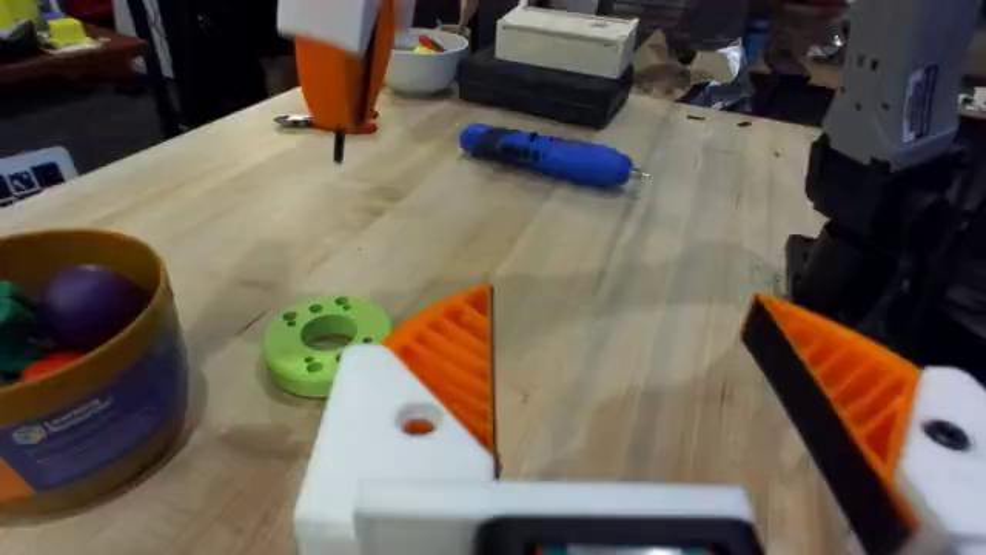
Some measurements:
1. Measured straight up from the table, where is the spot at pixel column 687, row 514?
21.1 cm
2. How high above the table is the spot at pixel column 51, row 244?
9.1 cm
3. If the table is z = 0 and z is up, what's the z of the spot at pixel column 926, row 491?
19.7 cm
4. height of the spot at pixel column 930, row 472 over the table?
19.8 cm
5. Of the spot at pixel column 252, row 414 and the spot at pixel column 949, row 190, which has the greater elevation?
the spot at pixel column 949, row 190
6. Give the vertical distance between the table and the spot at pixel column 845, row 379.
19.1 cm
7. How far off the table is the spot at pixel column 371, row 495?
20.6 cm
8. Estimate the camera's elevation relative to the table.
28.2 cm
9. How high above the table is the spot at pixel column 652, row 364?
0.0 cm
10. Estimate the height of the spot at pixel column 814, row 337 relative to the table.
19.1 cm
